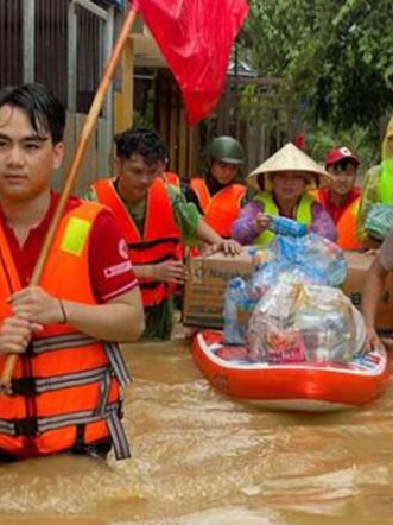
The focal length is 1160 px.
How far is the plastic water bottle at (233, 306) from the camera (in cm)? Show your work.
Edges: (235, 277), (233, 344)
Real size ≈ 39.2 cm
Apparent size = √((235 − 233)² + (344 − 277)²) = 67 px
Distance = focal length × real size / apparent size = 1160 × 39.2 / 67 = 678.7 cm
